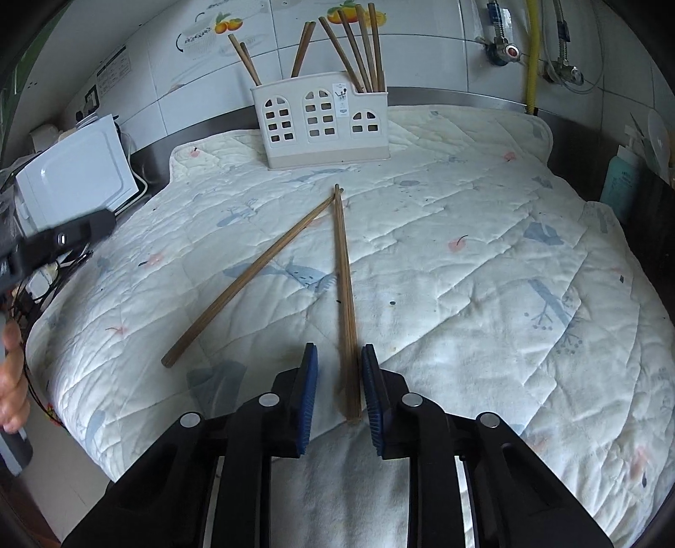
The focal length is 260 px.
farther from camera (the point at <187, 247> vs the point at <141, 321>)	The point at <187, 247>
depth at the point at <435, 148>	367mm
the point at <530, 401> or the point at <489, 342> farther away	The point at <489, 342>
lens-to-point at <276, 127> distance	324mm
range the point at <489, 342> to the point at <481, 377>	22mm
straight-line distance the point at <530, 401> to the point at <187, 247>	300mm
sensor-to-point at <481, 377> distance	107mm
